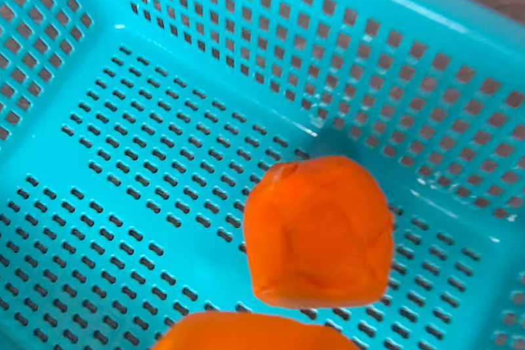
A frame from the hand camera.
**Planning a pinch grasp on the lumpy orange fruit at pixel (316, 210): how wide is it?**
About 0.069 meters across.

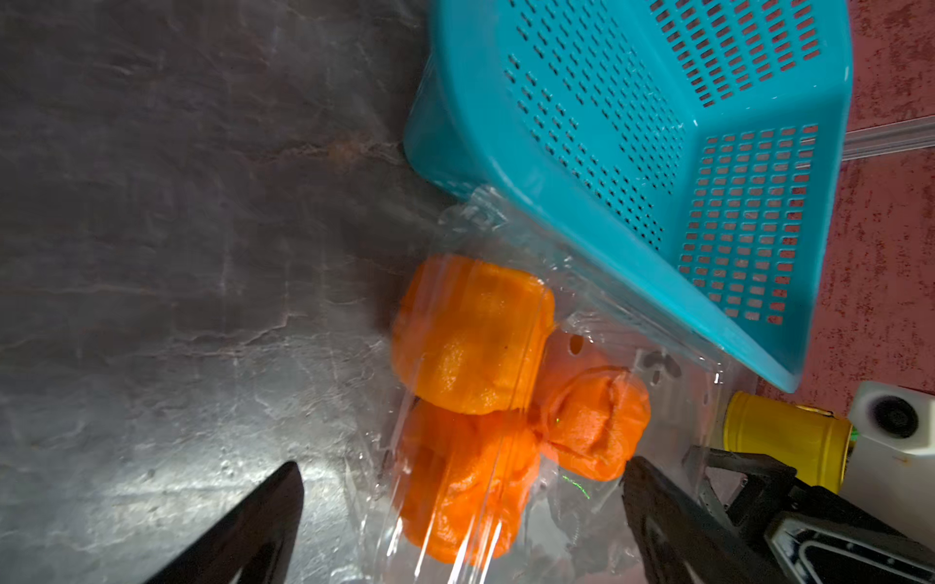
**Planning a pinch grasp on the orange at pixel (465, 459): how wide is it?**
About 0.059 meters across.

